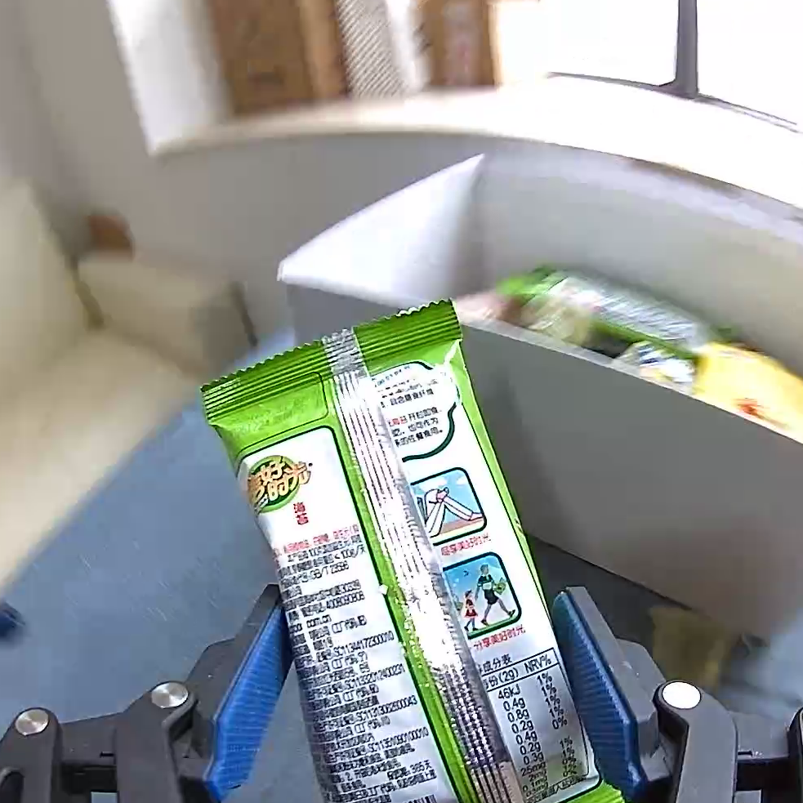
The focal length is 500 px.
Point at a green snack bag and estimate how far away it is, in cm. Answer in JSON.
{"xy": [451, 747], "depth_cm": 9.8}
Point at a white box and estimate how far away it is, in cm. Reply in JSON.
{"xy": [650, 482], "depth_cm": 18.5}
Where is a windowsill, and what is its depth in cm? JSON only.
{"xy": [705, 140], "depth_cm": 37.9}
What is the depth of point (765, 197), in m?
0.272
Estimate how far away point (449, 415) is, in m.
0.131
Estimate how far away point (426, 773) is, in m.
0.095
